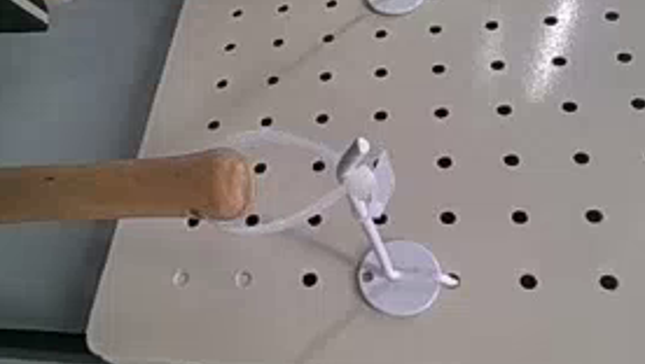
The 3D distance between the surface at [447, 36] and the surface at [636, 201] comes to 124 mm.
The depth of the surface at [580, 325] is 189 mm.
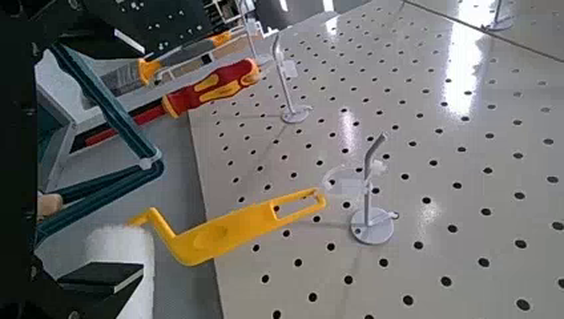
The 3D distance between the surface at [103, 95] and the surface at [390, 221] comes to 224 mm.
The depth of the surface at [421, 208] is 231 mm.
